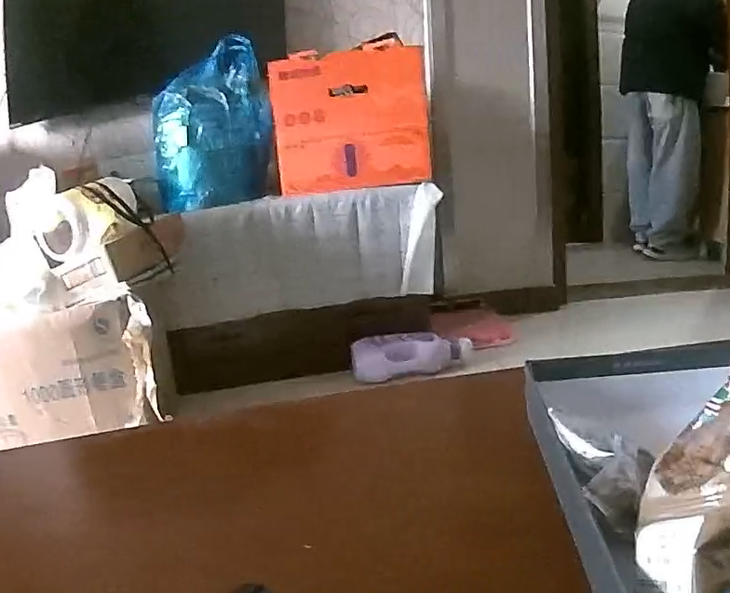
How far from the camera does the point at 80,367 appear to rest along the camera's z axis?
5.108 ft

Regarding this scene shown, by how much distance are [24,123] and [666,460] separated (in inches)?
93.00

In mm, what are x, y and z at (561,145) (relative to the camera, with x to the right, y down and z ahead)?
(699, -570, 2436)

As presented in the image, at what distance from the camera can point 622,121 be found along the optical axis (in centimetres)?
379.9

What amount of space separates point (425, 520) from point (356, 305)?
5.450 feet

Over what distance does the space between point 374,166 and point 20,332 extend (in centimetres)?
104.7

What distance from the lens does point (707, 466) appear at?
279mm

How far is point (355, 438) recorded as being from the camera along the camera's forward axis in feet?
1.59

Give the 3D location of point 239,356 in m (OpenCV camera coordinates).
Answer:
(-0.372, 0.167, 2.025)

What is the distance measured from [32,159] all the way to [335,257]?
3.950 ft

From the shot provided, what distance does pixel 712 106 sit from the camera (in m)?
3.16

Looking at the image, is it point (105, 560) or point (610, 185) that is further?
point (610, 185)

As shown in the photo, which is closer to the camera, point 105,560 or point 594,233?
point 105,560

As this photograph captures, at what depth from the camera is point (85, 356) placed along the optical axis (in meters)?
1.55

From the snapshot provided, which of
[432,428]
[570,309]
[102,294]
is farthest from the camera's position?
[570,309]

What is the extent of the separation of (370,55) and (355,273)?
62.4cm

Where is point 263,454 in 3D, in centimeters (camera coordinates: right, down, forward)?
(-7.4, 11.0, 48.3)

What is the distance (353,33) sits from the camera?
2301mm

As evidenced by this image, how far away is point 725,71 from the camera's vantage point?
307.4 centimetres

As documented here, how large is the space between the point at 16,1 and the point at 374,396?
2223 mm

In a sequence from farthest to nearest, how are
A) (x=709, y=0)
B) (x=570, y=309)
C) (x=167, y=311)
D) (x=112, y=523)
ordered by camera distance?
(x=709, y=0) → (x=570, y=309) → (x=167, y=311) → (x=112, y=523)

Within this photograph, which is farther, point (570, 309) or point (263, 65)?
point (570, 309)

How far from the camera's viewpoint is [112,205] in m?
1.62
